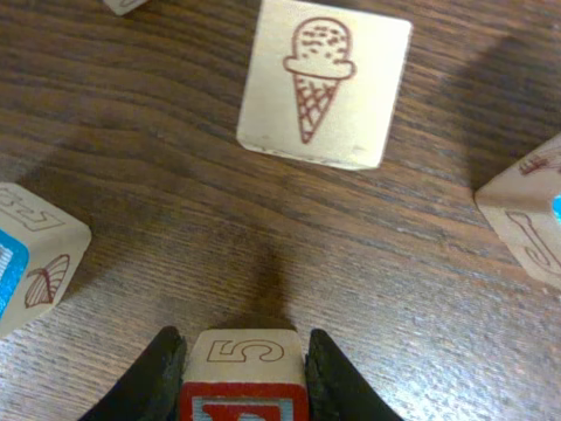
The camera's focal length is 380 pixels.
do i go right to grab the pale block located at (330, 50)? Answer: yes
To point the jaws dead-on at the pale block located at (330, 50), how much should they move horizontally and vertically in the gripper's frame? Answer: 1.8cm to the right; 6.8cm up
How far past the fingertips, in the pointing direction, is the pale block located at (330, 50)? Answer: 1.0cm
